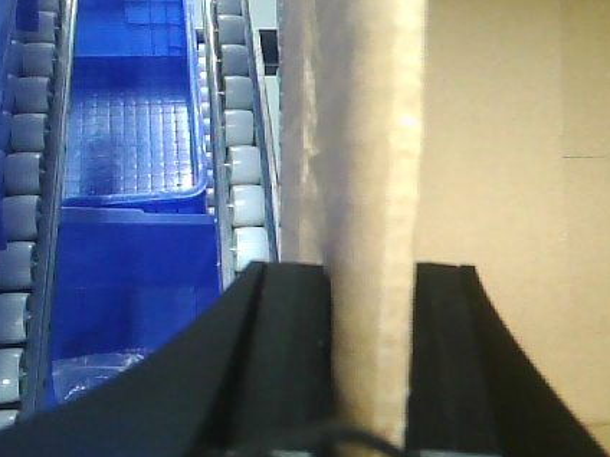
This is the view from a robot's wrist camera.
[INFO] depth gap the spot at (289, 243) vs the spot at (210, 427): 103 millimetres
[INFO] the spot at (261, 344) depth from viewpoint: 97 millimetres
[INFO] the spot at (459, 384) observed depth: 87 millimetres
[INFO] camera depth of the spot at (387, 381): 89 millimetres
